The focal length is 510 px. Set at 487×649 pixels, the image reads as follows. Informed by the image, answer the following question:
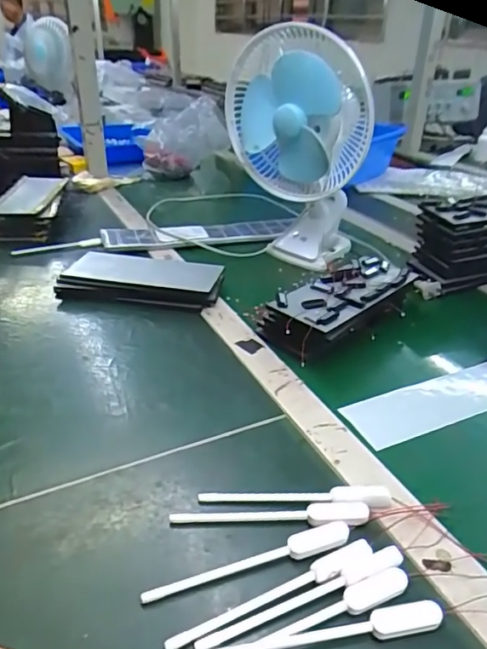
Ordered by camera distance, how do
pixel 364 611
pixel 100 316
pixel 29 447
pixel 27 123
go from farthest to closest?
pixel 27 123 → pixel 100 316 → pixel 29 447 → pixel 364 611

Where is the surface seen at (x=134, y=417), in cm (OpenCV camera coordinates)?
(-10.0, 8.6, 46.9)

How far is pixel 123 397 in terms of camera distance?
0.487m

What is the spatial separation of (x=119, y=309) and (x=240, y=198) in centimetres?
46.8

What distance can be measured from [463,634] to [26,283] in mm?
627

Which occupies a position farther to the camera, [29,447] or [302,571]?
[29,447]

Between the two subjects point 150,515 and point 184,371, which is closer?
point 150,515

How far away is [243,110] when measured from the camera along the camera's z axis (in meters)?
0.743

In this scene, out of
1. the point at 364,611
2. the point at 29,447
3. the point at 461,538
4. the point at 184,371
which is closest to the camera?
the point at 364,611

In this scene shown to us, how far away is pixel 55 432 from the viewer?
447mm

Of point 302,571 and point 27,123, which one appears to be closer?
point 302,571

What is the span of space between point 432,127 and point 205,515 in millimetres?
1536

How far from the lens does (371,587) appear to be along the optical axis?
0.327 meters

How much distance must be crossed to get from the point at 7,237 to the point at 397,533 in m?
0.719

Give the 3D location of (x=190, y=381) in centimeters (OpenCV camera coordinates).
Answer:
(-5.5, 5.8, 52.6)

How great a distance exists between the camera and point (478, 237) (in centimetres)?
67.2

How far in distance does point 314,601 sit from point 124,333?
0.365 meters

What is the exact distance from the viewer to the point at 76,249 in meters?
0.794

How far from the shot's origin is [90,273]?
661mm

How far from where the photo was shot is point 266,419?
0.475 meters

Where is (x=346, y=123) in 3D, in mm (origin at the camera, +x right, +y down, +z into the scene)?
(139, -270, 686)

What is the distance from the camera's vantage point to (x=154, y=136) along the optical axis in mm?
1161

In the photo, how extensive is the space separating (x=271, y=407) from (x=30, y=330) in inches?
11.89
